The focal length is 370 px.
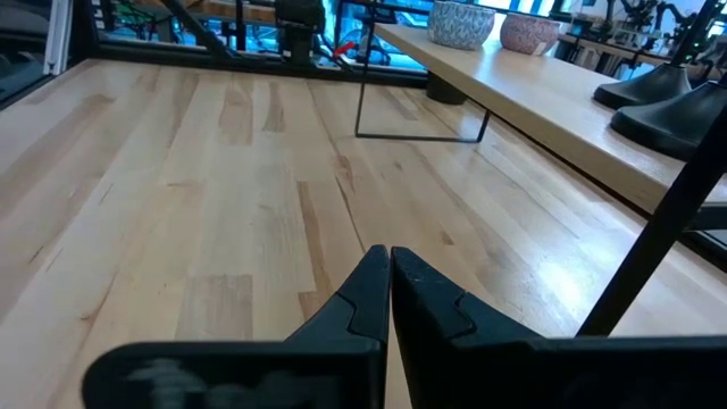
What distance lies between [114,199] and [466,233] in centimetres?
31.1

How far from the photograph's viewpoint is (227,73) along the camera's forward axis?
67.8 cm

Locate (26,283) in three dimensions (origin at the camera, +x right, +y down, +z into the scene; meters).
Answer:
(-0.205, 0.049, 0.225)

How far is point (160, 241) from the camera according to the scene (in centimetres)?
27.6

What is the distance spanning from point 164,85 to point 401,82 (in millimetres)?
448

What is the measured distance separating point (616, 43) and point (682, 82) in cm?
397.7

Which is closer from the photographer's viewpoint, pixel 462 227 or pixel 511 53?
pixel 462 227

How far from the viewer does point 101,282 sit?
23.5 centimetres

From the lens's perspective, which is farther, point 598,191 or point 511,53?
point 598,191

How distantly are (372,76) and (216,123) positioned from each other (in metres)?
0.386

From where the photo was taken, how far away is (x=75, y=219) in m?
0.280

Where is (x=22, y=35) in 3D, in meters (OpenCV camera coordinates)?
(-0.543, -0.269, 0.589)

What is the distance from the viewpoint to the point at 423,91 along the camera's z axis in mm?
783

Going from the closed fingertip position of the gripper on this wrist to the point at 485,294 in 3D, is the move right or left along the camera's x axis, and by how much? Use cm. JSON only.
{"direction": "right", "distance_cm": 8.4}

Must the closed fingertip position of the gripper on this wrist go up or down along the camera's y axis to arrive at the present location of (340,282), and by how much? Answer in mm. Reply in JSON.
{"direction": "down", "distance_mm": 38}

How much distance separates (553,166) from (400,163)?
238 mm

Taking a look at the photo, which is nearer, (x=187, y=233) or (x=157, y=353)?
(x=157, y=353)

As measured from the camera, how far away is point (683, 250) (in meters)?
0.384

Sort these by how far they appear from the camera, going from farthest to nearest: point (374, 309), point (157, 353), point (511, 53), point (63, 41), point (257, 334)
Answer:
1. point (63, 41)
2. point (511, 53)
3. point (257, 334)
4. point (374, 309)
5. point (157, 353)

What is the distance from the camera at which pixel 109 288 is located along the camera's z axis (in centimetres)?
23.2

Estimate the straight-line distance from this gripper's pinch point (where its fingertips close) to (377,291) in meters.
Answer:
0.034

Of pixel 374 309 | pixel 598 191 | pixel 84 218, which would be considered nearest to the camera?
pixel 374 309

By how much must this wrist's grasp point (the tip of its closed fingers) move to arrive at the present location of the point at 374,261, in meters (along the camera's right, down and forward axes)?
(-0.007, -0.004, -0.015)

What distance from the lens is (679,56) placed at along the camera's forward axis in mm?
225

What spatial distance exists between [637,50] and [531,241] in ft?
12.439

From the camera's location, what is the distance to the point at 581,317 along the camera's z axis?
0.906 ft

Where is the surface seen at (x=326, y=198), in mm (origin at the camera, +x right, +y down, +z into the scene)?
(-34, -5, 365)
